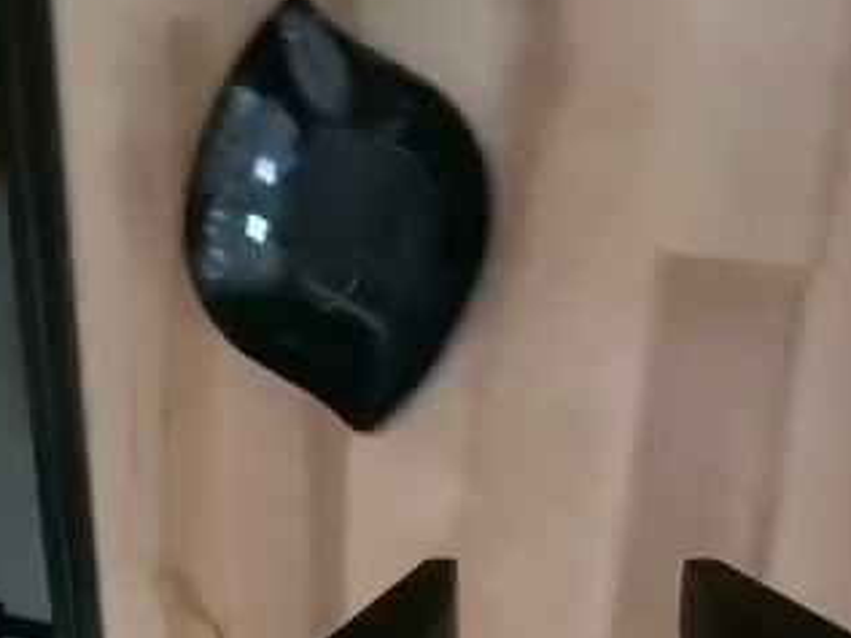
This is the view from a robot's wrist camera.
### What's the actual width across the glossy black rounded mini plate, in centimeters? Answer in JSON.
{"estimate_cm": 8.2}

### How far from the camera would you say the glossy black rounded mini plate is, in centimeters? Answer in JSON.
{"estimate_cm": 22.2}

